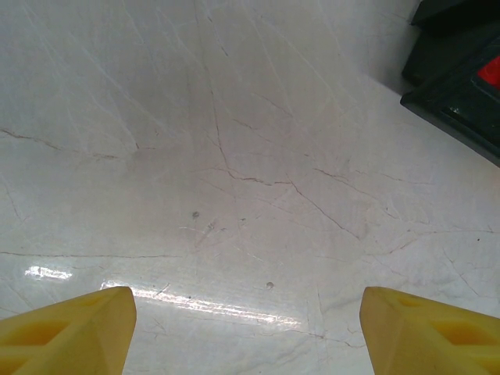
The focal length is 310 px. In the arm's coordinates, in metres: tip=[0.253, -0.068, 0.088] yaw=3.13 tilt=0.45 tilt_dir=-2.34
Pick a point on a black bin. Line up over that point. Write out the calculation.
Black bin: pixel (453, 86)
Where the gripper would land: (203, 238)
Offset right in the image ~ 0.103 m
Offset up in the image ~ 0.074 m
Image right, in the arm's axes = (cos(yaw), sin(yaw)) = (cos(3.13), sin(3.13)) = (-1.000, 0.012)
Image up, in the arm's axes = (-sin(yaw), cos(yaw)) = (-0.012, -1.000)
Move = offset right * image right + offset up * image up = 0.103 * (-1.000, 0.012) + 0.074 * (-0.012, -1.000) = (-0.104, -0.073) m
Target = tip + move = (0.253, -0.068) + (-0.104, -0.073) = (0.149, -0.141) m
Distance to move = sqrt((-0.104)**2 + (-0.073)**2) = 0.127 m
Already lined up (within 0.02 m)? 0.127 >= 0.02, so no
